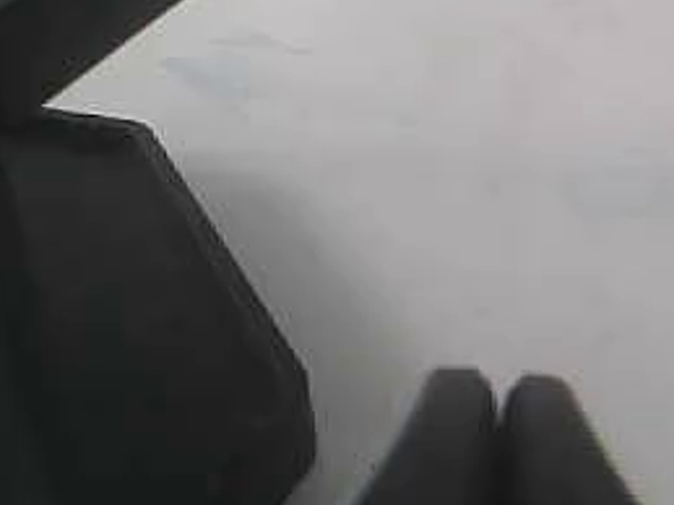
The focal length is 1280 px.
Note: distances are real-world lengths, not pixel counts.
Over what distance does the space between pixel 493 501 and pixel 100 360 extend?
0.329m

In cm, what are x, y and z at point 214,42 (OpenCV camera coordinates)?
(-6.0, -10.4, 63.9)

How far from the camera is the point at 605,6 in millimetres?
616

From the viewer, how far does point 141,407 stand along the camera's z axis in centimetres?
39.2

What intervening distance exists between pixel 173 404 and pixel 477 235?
0.469ft

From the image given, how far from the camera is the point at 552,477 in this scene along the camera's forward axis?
9.7cm

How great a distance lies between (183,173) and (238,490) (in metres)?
0.209

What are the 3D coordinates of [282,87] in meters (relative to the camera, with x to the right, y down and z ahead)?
(-0.025, -0.076, 0.593)

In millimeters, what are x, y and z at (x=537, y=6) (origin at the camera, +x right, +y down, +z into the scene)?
(99, -122, 625)

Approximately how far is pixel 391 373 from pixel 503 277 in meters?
0.059

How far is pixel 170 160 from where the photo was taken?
1.667 ft

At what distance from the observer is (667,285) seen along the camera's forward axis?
44.2 centimetres

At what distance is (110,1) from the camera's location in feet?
0.899

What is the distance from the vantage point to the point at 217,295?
425 millimetres

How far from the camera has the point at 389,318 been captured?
0.449 metres

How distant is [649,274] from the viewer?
1.466ft

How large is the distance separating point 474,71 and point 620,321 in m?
0.186
